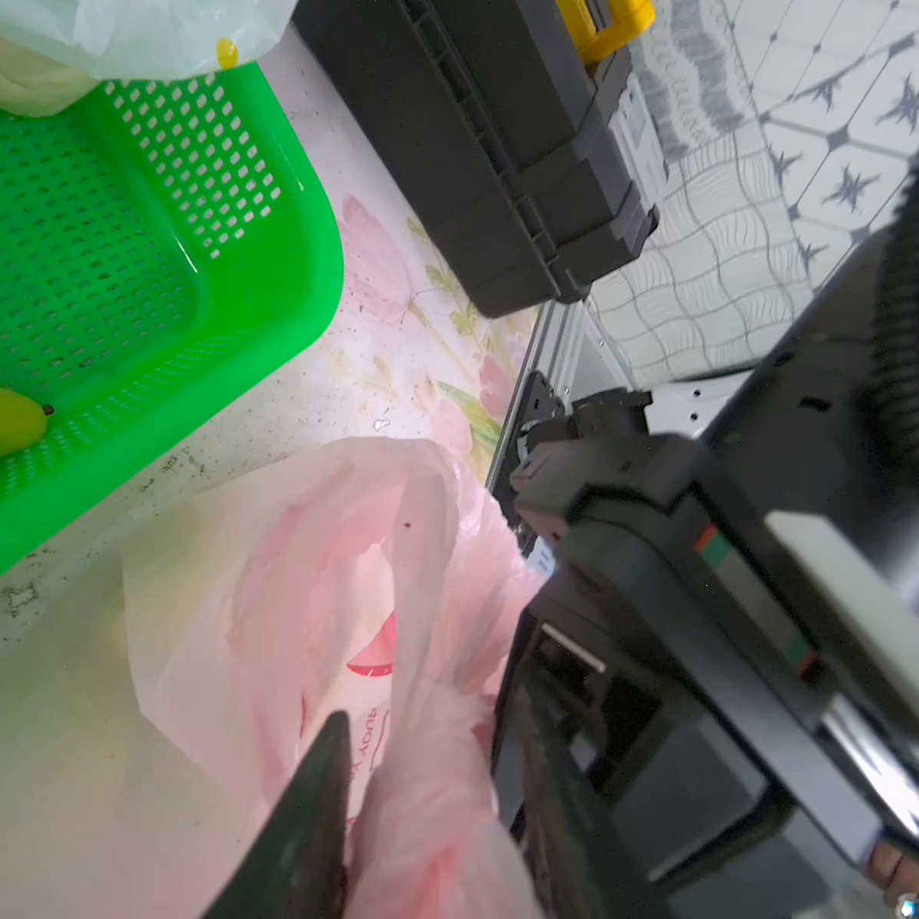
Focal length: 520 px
The green basket at [103, 250] sits 31 centimetres from the gripper's fingertips.
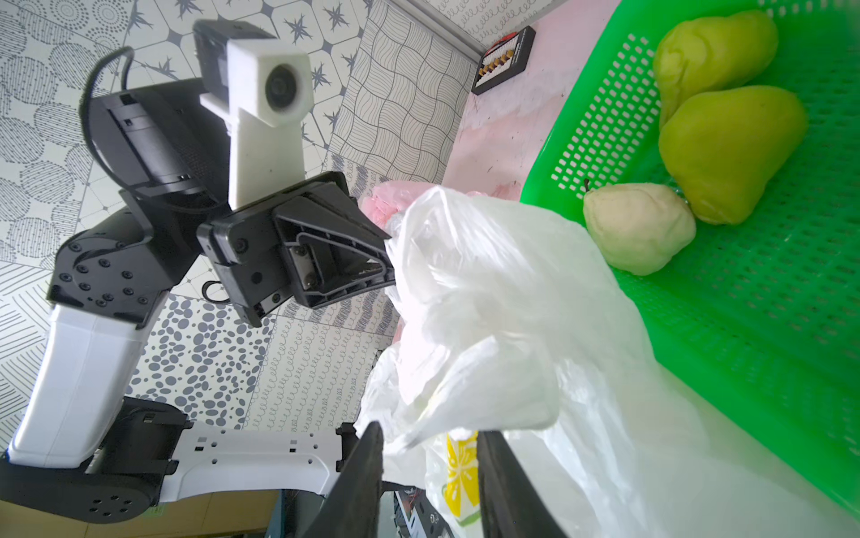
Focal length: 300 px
The green basket at [750, 307] sits 26 centimetres from the gripper's fingertips.
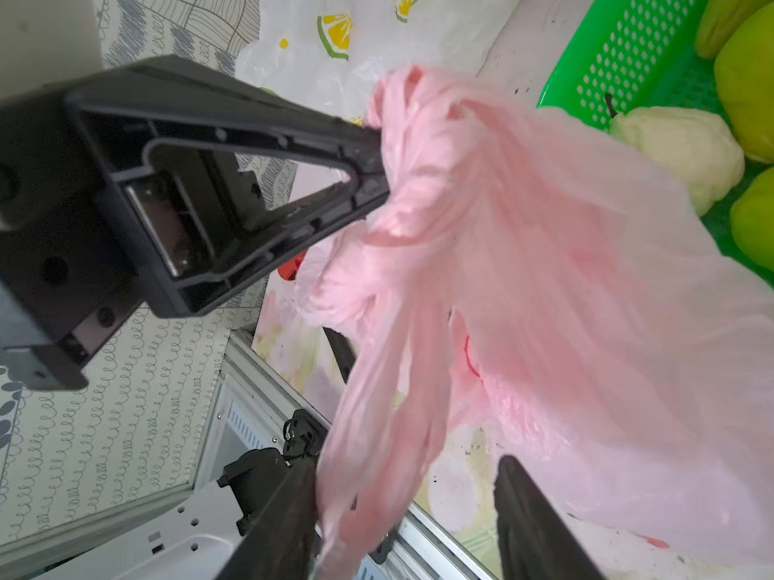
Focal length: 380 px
The green basket at [629, 56] sits 32 centimetres from the gripper's fingertips.
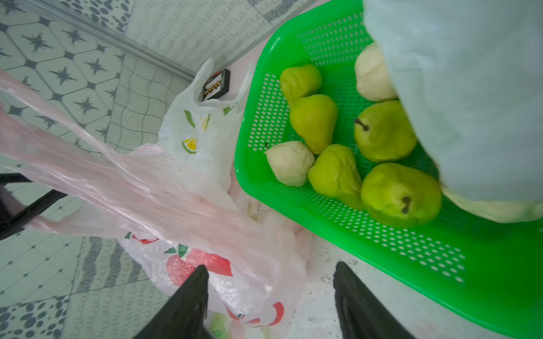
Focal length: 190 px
The green pear at [400, 193] sits 14 centimetres from the gripper's fingertips.
